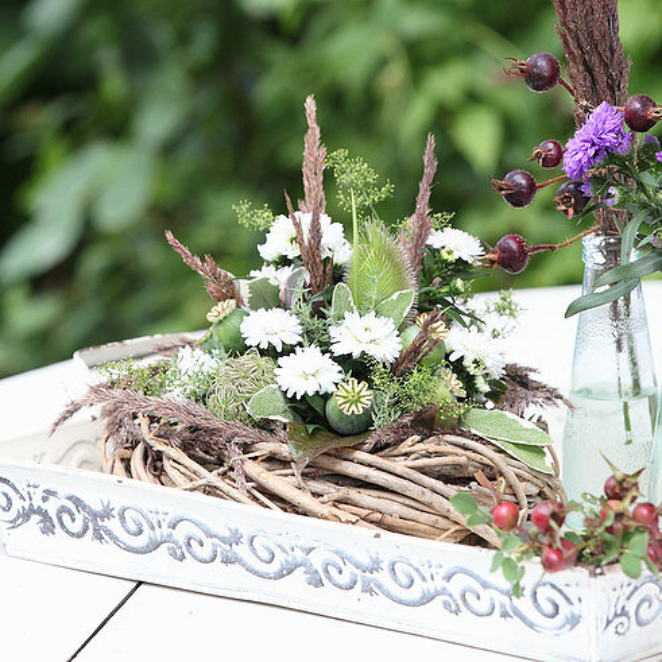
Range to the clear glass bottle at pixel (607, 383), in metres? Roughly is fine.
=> 1.30 metres
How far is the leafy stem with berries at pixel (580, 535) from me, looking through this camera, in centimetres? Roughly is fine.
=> 118 centimetres
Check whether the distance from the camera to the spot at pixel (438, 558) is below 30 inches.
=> no
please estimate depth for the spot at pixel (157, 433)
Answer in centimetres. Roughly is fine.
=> 133 centimetres
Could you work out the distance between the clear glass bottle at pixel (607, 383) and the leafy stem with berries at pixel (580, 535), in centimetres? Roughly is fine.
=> 14 centimetres
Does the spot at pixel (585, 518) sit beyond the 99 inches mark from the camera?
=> no
